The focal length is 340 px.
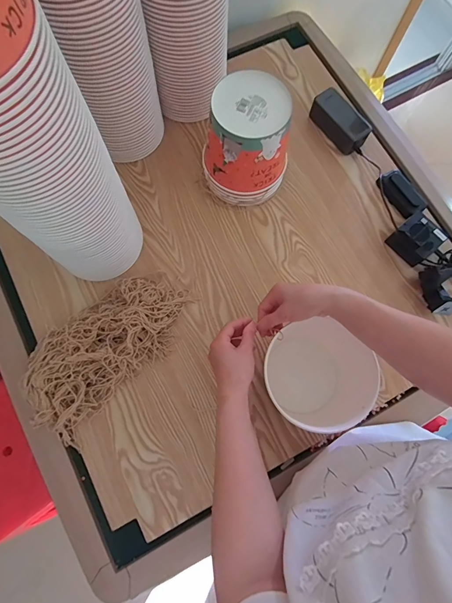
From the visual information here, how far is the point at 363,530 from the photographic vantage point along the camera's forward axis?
11.07 inches

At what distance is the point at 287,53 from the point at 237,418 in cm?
81.6

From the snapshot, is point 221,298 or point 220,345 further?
point 221,298

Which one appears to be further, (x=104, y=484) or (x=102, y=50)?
(x=104, y=484)

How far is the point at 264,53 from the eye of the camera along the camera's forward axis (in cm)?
77.5

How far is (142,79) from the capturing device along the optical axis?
571 mm

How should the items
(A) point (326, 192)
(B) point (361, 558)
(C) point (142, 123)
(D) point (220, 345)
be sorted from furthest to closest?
(A) point (326, 192), (C) point (142, 123), (D) point (220, 345), (B) point (361, 558)

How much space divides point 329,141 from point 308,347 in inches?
17.65

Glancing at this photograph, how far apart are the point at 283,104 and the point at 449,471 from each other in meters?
0.538

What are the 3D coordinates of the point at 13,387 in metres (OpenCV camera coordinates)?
(-0.371, 0.151, 0.595)

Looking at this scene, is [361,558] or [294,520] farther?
[294,520]

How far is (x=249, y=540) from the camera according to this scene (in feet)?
1.161

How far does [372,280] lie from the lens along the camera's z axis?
668 millimetres

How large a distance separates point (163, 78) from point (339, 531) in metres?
0.743

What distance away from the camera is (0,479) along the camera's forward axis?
71.3 centimetres

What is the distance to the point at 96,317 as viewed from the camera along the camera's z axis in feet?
1.919

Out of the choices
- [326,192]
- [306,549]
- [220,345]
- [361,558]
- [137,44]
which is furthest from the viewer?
[326,192]

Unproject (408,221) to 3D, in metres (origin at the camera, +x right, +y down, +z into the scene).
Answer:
(0.349, -0.153, 0.652)

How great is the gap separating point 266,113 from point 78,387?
54.1 centimetres

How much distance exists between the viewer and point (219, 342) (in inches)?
18.82

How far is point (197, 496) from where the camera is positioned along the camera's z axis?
22.25 inches

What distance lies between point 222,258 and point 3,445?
61.5cm

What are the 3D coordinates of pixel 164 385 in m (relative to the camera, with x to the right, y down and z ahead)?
(-0.109, 0.148, 0.604)
